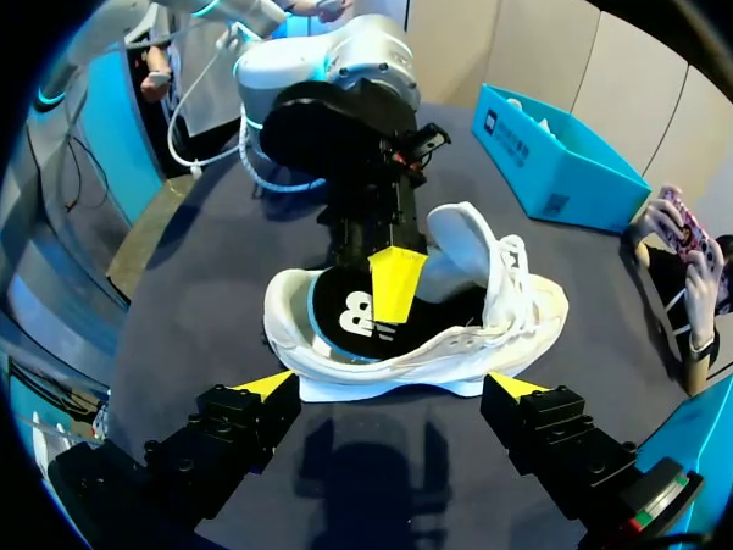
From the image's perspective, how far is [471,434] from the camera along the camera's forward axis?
0.190 m

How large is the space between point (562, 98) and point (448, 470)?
243.8 cm

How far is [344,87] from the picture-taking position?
179mm

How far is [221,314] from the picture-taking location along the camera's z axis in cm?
26.7

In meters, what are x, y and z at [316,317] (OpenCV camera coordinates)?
(-0.031, 0.026, 0.154)

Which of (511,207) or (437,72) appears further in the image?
(437,72)

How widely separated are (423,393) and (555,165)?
0.359 meters

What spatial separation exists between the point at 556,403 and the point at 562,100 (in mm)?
2412

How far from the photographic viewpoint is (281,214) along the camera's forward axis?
36.2 centimetres

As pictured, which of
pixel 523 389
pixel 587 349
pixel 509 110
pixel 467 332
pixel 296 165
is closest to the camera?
pixel 523 389

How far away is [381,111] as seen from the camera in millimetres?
152

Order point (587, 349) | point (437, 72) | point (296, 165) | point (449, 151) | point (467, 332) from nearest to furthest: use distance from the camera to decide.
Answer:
point (467, 332), point (296, 165), point (587, 349), point (449, 151), point (437, 72)

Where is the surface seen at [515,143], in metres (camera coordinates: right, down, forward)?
(0.270, -0.251, 0.375)

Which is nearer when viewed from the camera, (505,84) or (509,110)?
(509,110)

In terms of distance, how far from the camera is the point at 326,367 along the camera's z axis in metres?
0.152

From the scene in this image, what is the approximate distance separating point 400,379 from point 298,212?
0.286m

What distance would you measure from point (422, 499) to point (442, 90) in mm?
1990

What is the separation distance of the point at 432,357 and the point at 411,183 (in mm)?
113

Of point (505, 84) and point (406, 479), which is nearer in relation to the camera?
point (406, 479)

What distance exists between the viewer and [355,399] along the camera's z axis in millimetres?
212

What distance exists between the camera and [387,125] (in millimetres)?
150

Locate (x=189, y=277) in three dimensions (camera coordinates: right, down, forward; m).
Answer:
(-0.248, 0.001, 0.298)

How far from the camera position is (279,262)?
1.011ft
